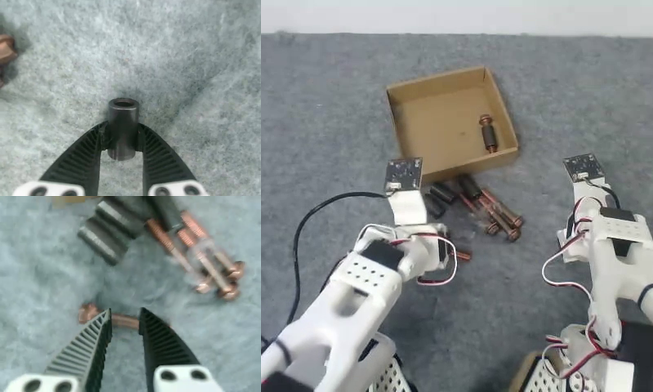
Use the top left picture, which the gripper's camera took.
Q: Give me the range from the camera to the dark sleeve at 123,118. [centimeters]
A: 10.2
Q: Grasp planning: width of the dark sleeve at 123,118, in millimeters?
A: 16
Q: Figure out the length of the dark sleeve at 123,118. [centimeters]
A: 3.7
